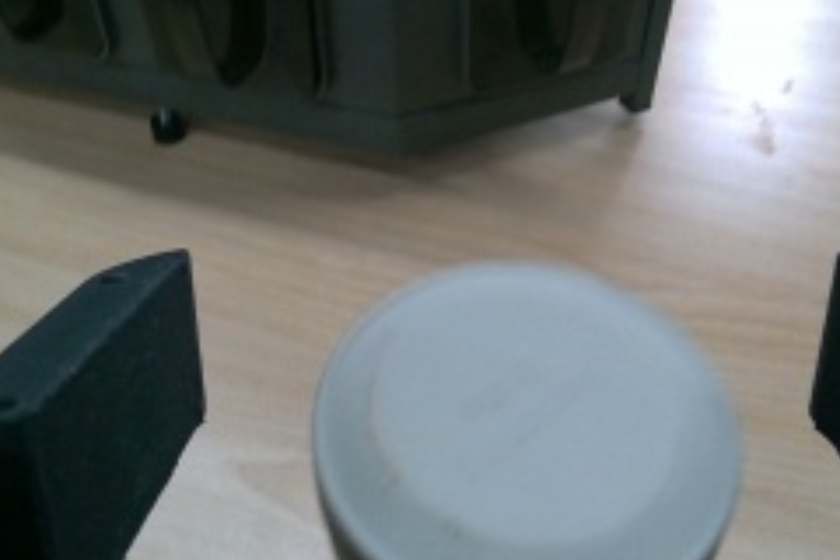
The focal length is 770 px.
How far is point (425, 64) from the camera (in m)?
0.282
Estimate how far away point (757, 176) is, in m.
0.328
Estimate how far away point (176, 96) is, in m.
0.327
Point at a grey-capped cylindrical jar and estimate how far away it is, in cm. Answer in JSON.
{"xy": [526, 460], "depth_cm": 8.5}
